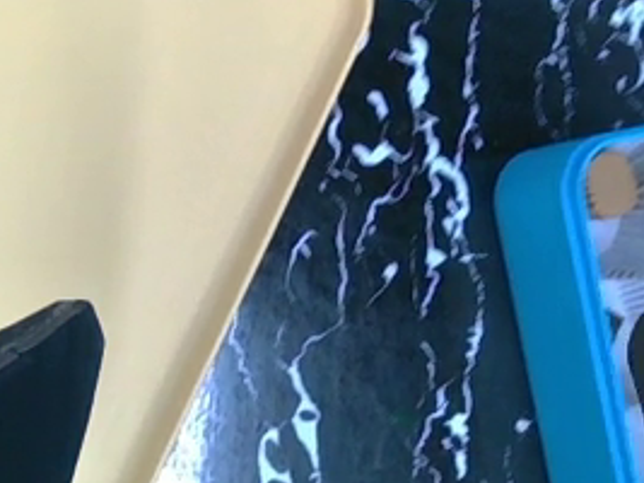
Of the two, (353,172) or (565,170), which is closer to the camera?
(565,170)

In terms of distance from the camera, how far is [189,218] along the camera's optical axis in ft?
1.155

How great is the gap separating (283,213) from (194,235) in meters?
0.037

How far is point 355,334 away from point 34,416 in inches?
10.08

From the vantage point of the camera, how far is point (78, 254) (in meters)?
0.339

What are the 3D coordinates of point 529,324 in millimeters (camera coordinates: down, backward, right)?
(35, -391, 87)

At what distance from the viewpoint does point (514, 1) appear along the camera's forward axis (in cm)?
40.5

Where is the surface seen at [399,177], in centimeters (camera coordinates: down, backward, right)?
(-2.6, -38.4, 3.2)

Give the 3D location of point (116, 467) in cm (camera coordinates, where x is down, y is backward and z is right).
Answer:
(8.0, -34.2, -7.3)

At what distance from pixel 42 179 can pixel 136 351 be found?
69mm

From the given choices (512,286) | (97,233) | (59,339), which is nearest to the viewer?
(59,339)

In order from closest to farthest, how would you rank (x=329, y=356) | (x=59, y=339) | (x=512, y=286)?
(x=59, y=339) → (x=329, y=356) → (x=512, y=286)

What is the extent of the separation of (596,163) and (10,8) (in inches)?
9.38

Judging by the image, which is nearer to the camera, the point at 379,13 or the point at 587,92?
the point at 379,13

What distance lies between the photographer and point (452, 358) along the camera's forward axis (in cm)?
39.0

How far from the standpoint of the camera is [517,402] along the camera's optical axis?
0.400 meters

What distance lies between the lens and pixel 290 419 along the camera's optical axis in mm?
367

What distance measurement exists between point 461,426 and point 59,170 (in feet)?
0.623

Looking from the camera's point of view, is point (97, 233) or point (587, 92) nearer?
point (97, 233)

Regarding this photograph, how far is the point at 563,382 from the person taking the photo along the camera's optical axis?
377 mm

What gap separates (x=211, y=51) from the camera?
356 mm

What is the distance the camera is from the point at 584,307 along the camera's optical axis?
353 mm
